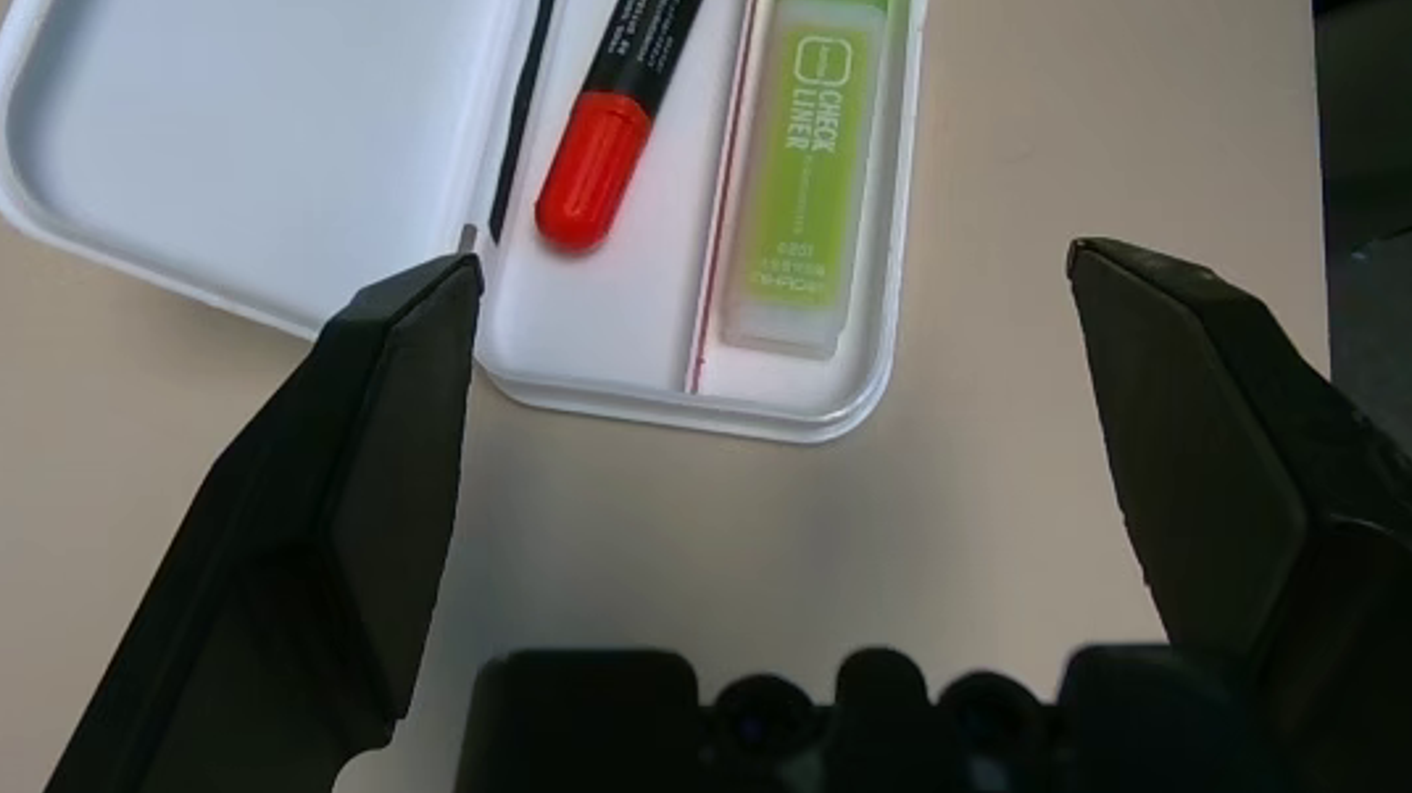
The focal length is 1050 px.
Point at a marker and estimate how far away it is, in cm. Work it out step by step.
Pixel: (625, 85)
Edges: (619, 0), (690, 28)
Span in pixels = √((690 − 619)² + (28 − 0)²) = 76 px
Physical span ≈ 1.7 cm
Distance from the camera = focal length × physical span ÷ span in pixels = 1050 × 1.7 ÷ 76 = 23.5 cm
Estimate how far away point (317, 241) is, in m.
0.190
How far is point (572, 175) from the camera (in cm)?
21.5
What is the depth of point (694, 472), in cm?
20.3
